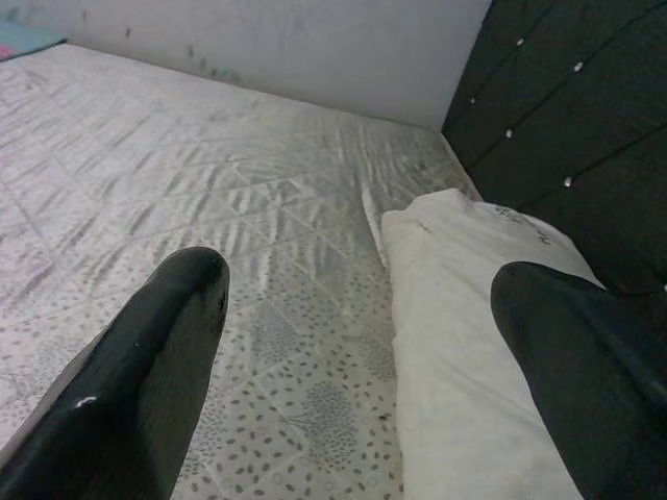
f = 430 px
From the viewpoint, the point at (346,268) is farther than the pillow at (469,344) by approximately 28 cm.
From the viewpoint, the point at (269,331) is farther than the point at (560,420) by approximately 49 cm.
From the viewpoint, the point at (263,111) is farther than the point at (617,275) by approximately 52 cm.
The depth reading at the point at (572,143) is 80 cm.
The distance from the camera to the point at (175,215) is 71 cm.
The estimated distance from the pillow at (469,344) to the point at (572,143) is 56 cm.
